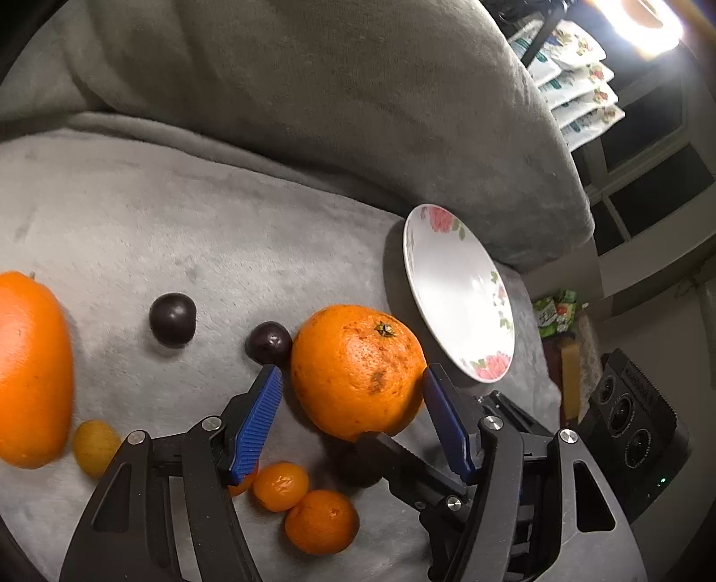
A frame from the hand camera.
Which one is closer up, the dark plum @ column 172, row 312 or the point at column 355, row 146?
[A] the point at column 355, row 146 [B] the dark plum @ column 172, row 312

[B]

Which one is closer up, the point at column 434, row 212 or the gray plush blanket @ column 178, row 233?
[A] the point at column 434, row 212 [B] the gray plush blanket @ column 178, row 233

[B]

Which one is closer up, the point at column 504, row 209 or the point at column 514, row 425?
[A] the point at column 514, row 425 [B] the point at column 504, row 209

[A]

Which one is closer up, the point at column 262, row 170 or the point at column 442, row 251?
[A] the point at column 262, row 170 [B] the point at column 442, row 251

[A]

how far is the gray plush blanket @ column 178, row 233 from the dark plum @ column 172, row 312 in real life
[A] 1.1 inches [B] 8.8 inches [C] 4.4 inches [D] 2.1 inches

[D]

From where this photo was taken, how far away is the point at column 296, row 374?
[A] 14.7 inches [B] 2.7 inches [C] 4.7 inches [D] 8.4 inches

[C]

